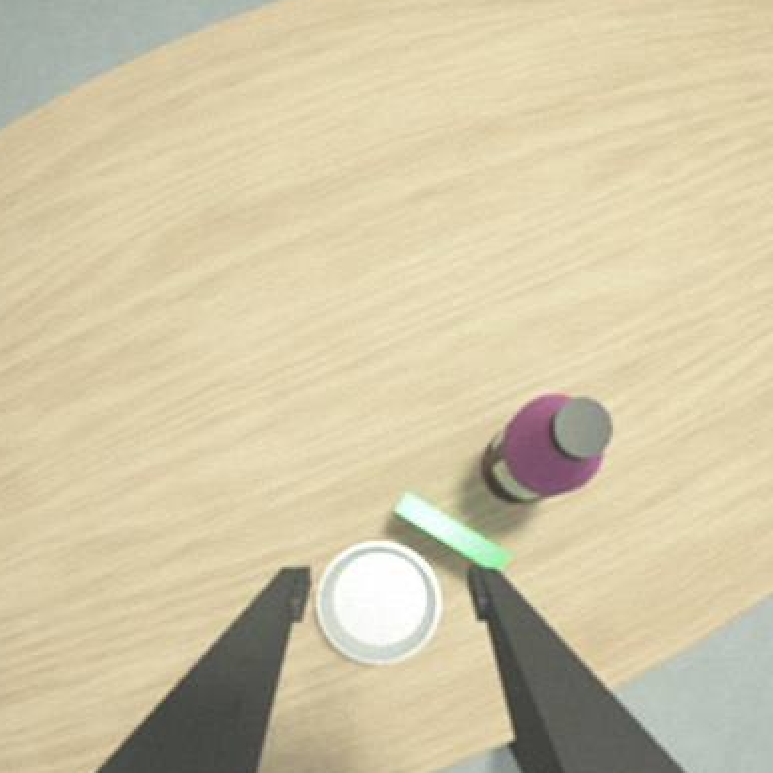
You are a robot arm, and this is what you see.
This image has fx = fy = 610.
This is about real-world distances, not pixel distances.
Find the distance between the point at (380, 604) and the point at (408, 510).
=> 9.2 cm
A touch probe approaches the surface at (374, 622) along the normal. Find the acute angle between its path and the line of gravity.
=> 0°
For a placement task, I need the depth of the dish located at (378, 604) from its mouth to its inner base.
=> 2.4 cm
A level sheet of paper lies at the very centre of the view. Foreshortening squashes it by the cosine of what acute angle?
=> 14°
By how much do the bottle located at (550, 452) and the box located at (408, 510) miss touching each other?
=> 3.5 cm
